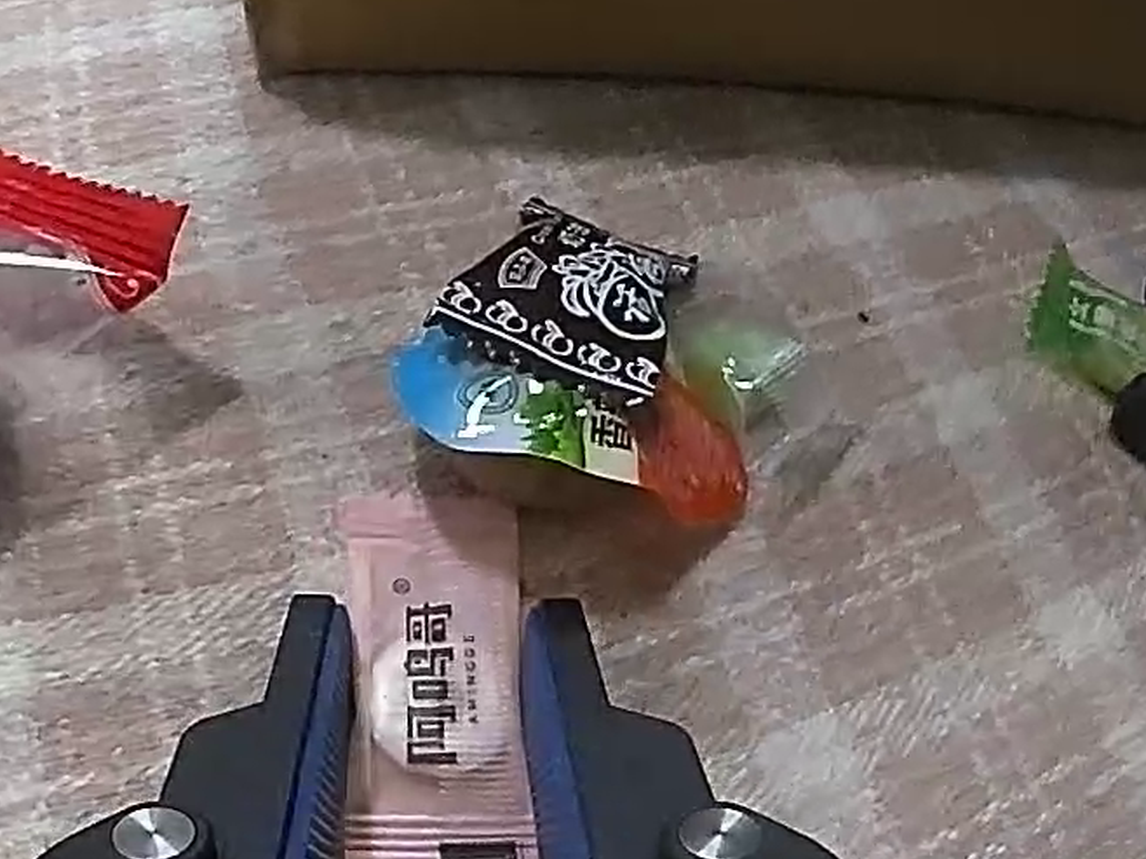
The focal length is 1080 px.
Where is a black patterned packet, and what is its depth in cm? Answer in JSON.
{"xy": [575, 300], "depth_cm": 13.4}
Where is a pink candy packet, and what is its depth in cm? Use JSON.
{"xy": [427, 692], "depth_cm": 12.2}
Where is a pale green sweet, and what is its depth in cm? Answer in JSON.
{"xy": [746, 361], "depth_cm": 14.0}
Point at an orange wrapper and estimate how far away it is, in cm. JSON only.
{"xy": [694, 471], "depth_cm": 13.2}
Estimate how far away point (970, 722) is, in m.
0.12
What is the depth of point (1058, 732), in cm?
12.1
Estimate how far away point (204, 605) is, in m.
0.13
